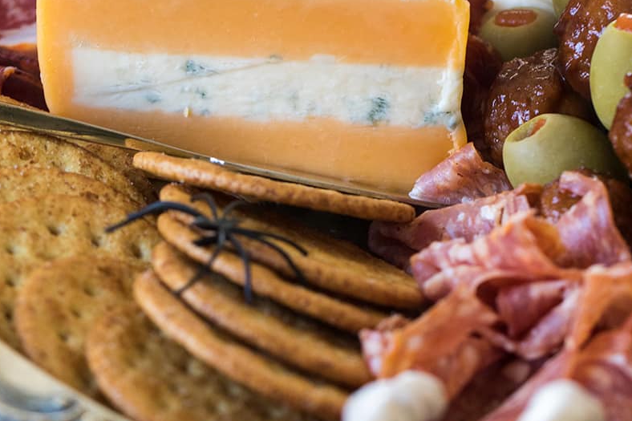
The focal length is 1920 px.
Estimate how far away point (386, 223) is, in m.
0.44
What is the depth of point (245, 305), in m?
0.38
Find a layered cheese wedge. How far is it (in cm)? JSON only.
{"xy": [245, 32], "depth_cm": 43.8}
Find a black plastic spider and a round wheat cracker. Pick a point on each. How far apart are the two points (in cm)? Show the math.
Black plastic spider: at (221, 236), depth ≈ 39.2 cm
Round wheat cracker: at (196, 395), depth ≈ 37.0 cm
Gap across the image ≈ 2.9 cm
Depth gap = 39.2 - 37.0 = 2.2 cm
Straight-line distance = √(gap across the image² + depth gap²) = √(2.9² + 2.2²) = 3.6 cm
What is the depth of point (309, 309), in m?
0.38
